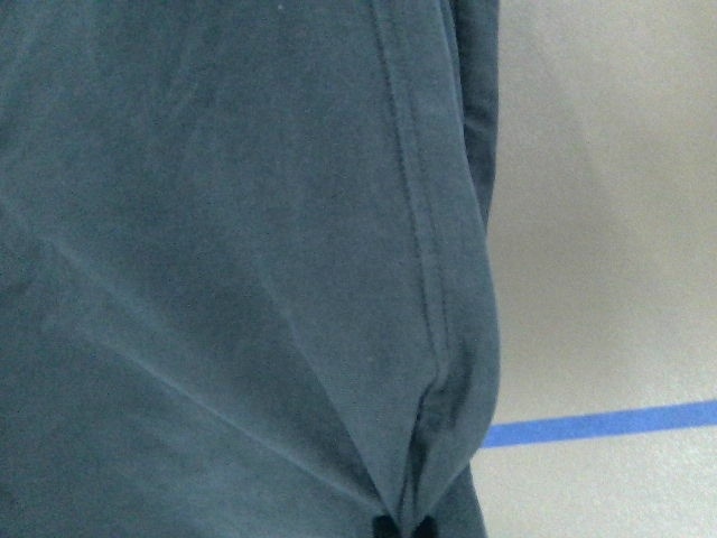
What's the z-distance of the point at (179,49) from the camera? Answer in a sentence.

It's roughly 19.7 cm from the lens.

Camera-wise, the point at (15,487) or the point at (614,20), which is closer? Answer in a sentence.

That's the point at (614,20).

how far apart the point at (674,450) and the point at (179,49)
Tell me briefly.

Around 24.6 cm.

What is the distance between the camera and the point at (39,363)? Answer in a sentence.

It's roughly 24.5 cm from the lens.

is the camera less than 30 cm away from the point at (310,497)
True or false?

true

